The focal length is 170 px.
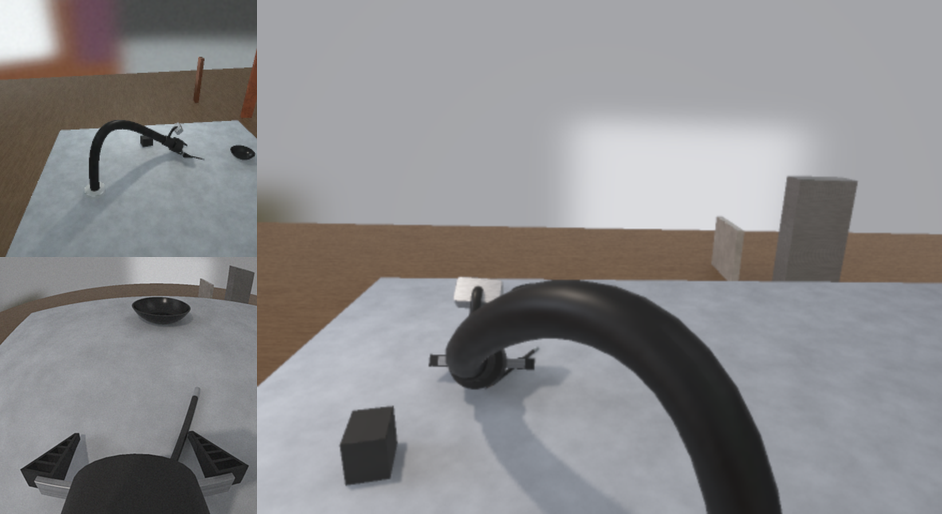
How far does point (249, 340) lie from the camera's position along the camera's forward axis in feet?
0.85

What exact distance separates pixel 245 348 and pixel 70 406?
0.29 m

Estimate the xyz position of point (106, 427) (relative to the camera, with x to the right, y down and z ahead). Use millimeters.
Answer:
(-21, 41, 160)

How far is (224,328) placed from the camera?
0.949ft

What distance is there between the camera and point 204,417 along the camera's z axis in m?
0.16

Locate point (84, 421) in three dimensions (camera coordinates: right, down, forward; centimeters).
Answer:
(-4.6, 3.7, 16.6)

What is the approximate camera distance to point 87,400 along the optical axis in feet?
0.61

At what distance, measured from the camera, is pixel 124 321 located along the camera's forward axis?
32.1cm

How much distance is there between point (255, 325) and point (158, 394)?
339 millimetres

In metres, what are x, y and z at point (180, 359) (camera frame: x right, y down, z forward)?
(0.072, -0.036, 0.225)

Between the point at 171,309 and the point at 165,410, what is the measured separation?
10.12 inches

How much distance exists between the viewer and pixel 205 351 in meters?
0.24

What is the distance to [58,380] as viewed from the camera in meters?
0.21

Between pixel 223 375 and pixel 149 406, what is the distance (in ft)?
0.37

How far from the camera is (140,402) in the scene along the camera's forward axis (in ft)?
0.58

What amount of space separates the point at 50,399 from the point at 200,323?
0.992ft

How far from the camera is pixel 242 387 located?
0.594 ft
